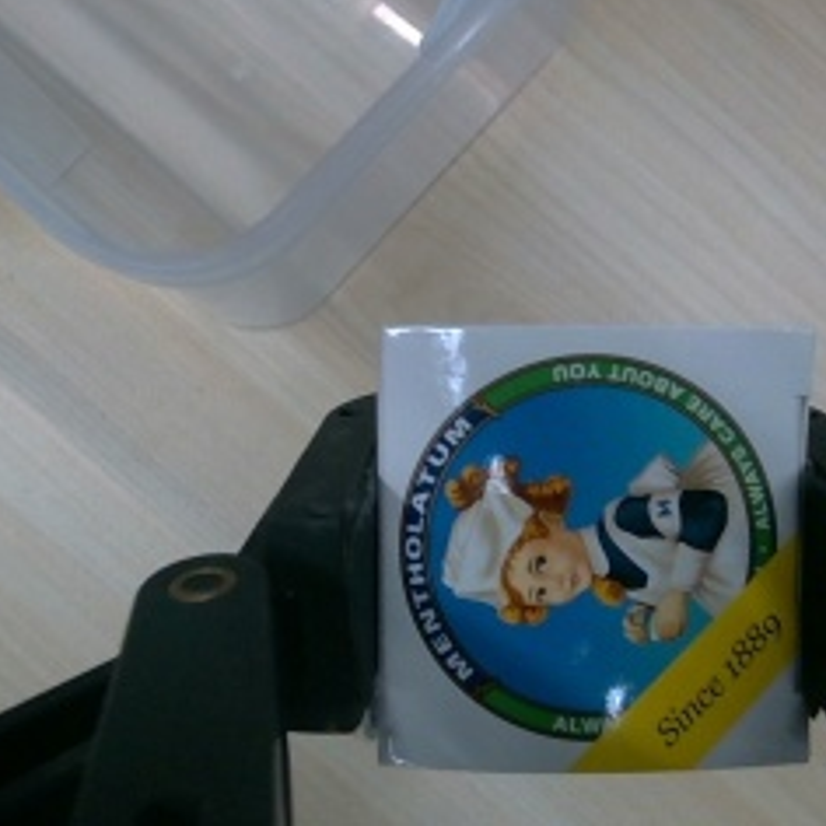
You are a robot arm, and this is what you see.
The width across the small square packet near (593, 449) works out to 44 millimetres.
Relative to the camera, the small square packet near (593, 449) sits at a depth of 80 millimetres.
